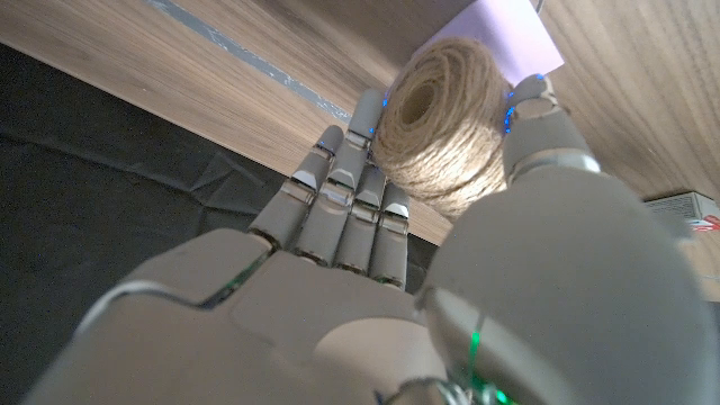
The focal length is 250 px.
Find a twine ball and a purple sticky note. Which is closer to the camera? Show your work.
Twine ball: pixel (441, 129), depth ~ 9.5 cm
Purple sticky note: pixel (498, 21), depth ~ 16.4 cm
Depths: 9.5 < 16.4
Closer to the camera: twine ball
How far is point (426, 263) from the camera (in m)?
0.670
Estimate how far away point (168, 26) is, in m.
0.238
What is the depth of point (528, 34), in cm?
16.7
